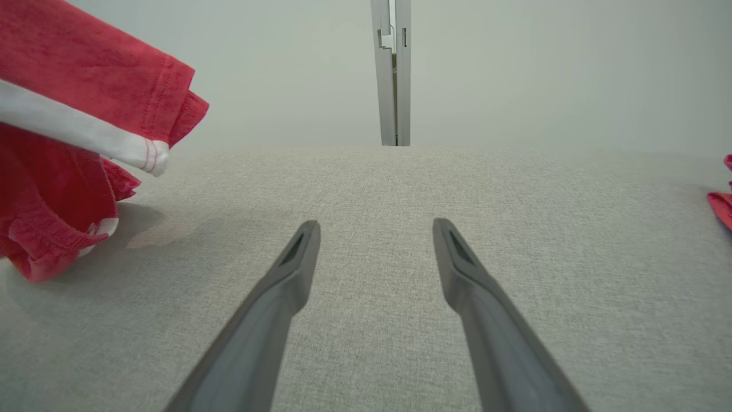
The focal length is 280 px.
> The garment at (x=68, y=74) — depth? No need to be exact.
15 cm.
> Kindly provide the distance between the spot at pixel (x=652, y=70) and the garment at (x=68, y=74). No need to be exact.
82 cm.
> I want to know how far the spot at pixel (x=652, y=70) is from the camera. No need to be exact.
51 cm.
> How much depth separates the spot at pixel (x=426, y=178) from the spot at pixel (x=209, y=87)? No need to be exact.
46 cm.
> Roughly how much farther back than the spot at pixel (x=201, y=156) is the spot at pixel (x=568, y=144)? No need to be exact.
18 cm.
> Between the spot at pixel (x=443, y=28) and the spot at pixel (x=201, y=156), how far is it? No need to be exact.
52 cm.
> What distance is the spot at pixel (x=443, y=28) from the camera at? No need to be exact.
56 cm.
